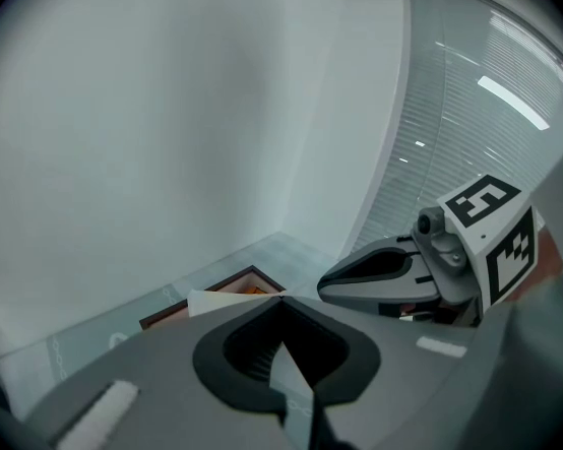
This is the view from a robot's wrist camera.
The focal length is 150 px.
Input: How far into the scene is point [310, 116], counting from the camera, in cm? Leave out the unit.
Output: 48.1
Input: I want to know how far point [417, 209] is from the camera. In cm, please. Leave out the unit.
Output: 42.3
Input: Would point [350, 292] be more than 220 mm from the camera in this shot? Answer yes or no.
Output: No
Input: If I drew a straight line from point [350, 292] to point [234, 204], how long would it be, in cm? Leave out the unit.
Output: 32.0
